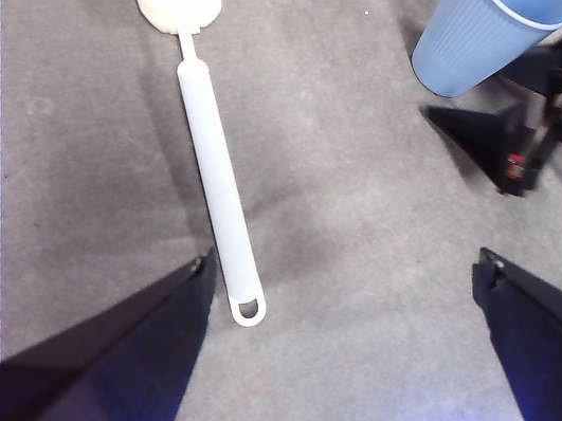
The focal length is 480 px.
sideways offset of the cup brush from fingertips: 8.1 centimetres to the left
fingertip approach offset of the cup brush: 15.2 centimetres
